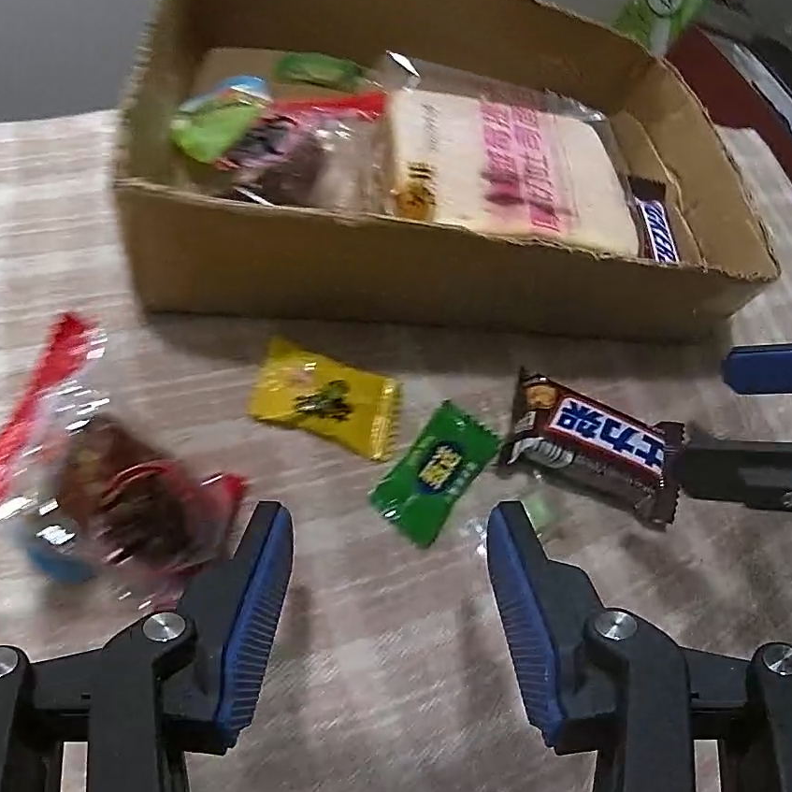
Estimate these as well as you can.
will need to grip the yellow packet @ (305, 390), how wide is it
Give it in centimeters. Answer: Close to 2.4 cm.
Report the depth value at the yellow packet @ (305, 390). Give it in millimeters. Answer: Approximately 183 mm.
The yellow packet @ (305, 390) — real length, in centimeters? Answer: Somewhere around 4.8 cm.
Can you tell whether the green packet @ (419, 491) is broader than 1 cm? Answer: yes
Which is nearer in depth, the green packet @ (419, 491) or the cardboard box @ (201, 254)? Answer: The nearer one is the cardboard box.
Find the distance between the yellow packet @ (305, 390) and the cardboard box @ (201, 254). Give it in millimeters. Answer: The distance is about 55 mm.
